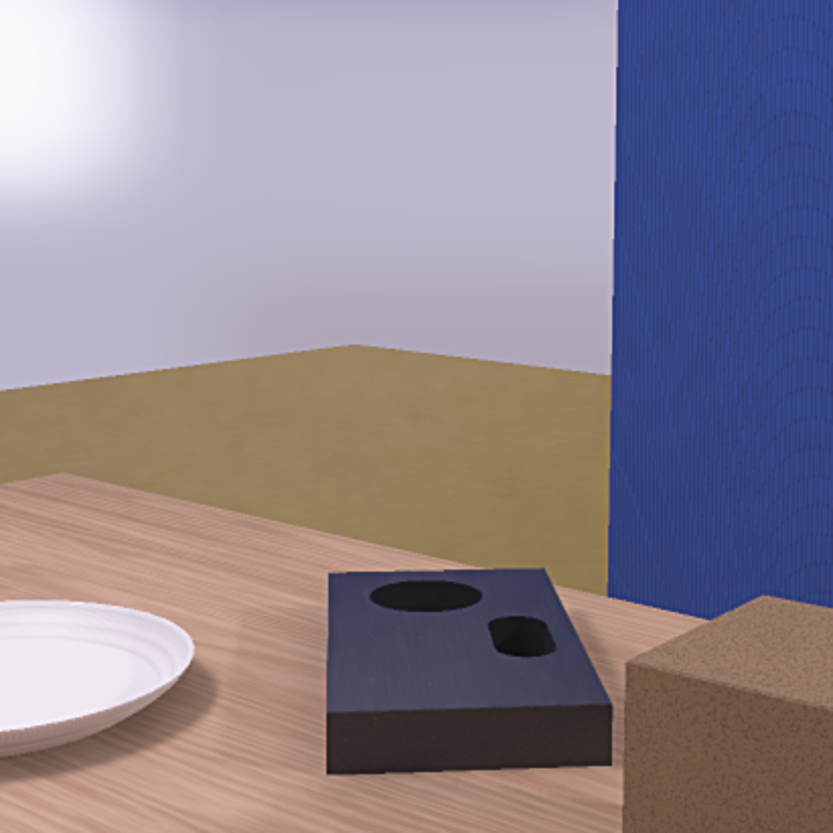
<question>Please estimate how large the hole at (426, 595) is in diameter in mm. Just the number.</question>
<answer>54</answer>
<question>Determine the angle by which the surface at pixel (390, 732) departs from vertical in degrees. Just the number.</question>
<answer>0</answer>
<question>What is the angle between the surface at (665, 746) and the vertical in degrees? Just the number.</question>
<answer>0</answer>
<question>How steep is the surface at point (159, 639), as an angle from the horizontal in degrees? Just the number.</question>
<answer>44</answer>
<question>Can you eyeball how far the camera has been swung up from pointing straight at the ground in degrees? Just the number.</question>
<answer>80</answer>
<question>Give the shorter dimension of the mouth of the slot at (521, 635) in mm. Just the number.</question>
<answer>26</answer>
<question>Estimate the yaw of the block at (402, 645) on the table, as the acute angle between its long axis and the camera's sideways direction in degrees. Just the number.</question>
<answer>87</answer>
